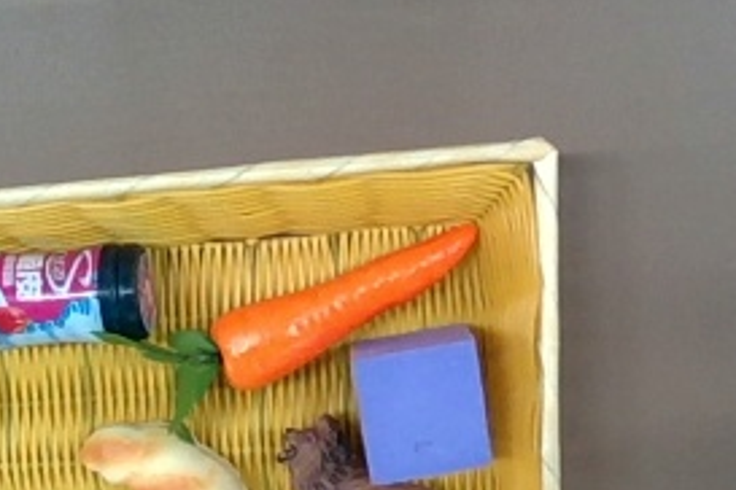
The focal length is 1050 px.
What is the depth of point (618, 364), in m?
0.556
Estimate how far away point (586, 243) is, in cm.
54.3
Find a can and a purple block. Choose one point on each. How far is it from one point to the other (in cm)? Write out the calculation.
Can: pixel (33, 297), depth ≈ 48.9 cm
Purple block: pixel (419, 378), depth ≈ 49.2 cm
Offset in the image plane ≈ 18.5 cm
Depth offset = 49.2 − 48.9 = 0.3 cm
Distance = √(offset in the image plane² + depth offset²) = √(18.5² + 0.3²) = 18.5 cm
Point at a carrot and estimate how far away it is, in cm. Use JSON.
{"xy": [268, 337], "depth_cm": 50.7}
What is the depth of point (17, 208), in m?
0.471
